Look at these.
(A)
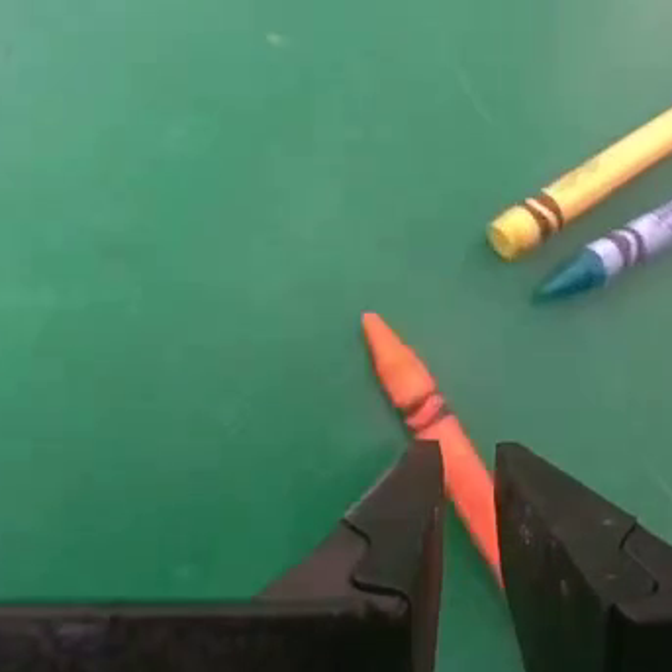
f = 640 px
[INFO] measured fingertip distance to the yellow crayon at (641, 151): 0.080 m.
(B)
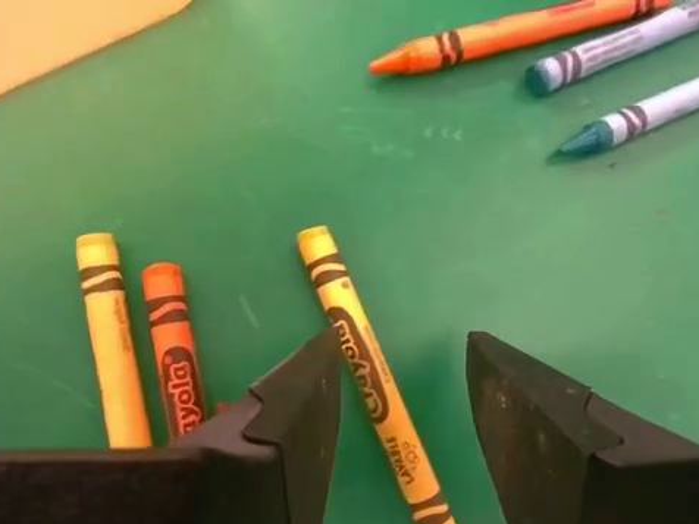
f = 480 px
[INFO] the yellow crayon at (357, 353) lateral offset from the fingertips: Left: 0.011 m.
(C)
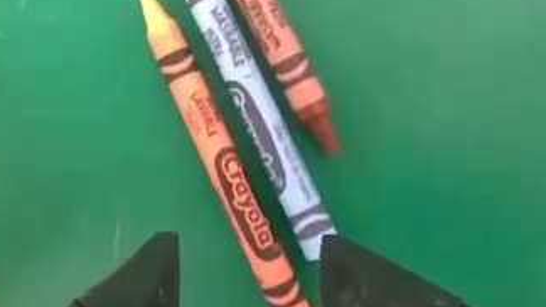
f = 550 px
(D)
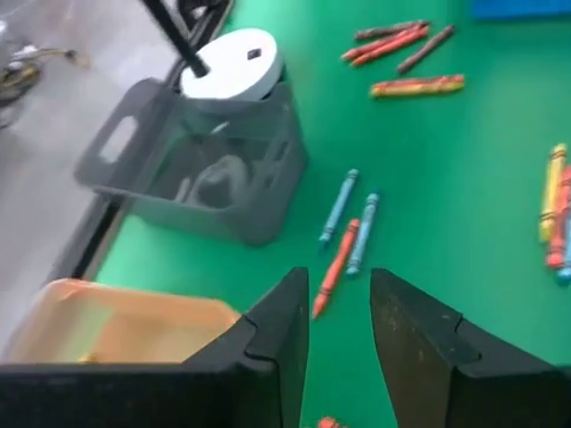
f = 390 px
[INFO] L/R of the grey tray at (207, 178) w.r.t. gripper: Left.
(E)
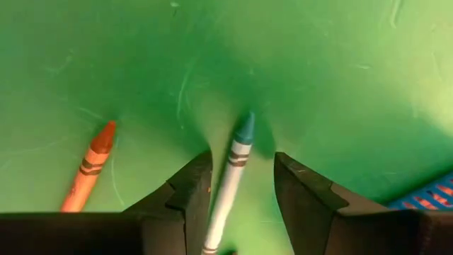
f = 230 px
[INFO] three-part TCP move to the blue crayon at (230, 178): Left: 0.008 m, then down: 0.004 m, then back: 0.005 m.
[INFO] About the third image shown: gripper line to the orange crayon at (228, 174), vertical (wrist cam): Up: 0.008 m.
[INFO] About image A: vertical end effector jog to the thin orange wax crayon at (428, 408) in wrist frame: Up: 0.004 m.
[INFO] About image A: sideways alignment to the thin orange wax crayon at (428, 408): Left: 0.007 m.
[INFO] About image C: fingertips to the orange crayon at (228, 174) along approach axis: 0.025 m.
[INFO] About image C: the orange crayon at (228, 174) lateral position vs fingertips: Left: 0.004 m.
